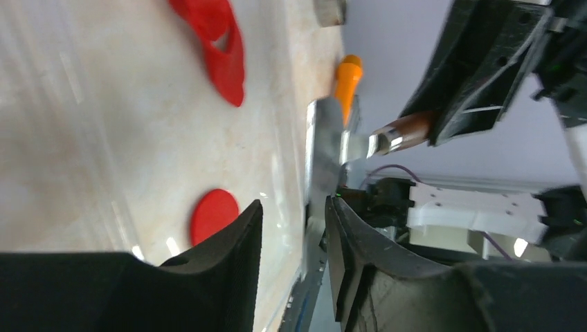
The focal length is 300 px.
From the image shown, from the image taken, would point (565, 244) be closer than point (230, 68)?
No

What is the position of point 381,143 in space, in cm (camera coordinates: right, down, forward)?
(5.8, -1.6, 21.0)

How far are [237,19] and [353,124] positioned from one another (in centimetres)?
52.4

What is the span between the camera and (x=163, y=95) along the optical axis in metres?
0.203

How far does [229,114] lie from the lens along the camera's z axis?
0.899 ft

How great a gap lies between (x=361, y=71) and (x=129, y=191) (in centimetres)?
49.1

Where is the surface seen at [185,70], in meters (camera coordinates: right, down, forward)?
(-0.083, -0.070, 0.220)

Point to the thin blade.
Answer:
(326, 135)

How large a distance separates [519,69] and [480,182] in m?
0.698

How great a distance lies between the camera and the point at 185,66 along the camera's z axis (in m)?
0.220

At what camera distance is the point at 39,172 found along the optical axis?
0.455ft

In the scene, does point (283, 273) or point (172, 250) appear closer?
point (172, 250)

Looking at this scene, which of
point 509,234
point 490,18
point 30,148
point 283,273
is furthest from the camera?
point 509,234

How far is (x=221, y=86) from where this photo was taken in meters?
0.252

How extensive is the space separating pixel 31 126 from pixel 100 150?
33 mm

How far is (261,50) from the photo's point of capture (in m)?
0.320

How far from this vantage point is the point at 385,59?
2.252 ft

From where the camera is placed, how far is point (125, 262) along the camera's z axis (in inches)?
1.35
